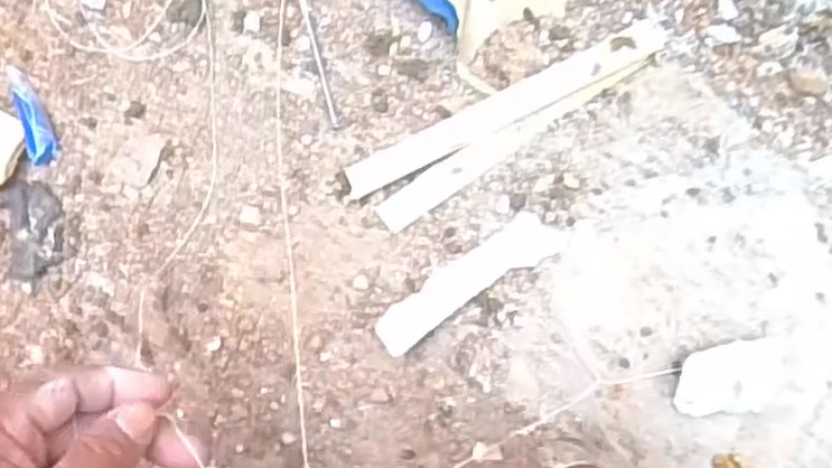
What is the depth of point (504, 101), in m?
0.445
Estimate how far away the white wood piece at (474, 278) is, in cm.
44.9
